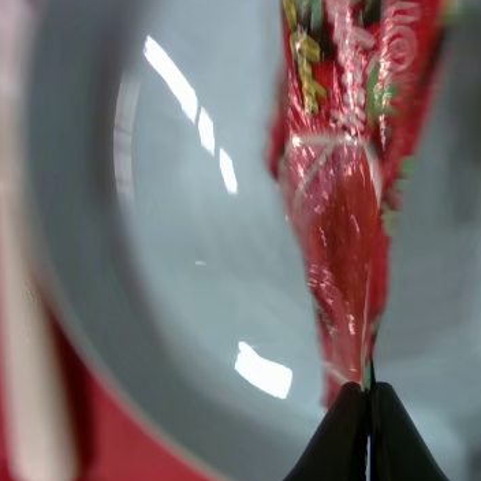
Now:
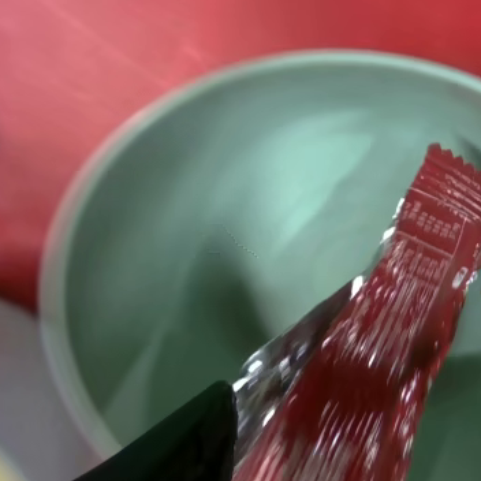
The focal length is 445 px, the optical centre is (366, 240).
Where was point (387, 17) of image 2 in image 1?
out of view
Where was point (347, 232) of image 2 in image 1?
out of view
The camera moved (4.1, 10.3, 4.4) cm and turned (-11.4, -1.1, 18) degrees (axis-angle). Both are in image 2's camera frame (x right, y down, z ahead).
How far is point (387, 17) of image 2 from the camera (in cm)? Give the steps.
Same point in image 1: out of view, so can't triangulate
Depth ≈ 10.3 cm
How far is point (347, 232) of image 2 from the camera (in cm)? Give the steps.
Same point in image 1: out of view, so can't triangulate
Depth ≈ 12.2 cm
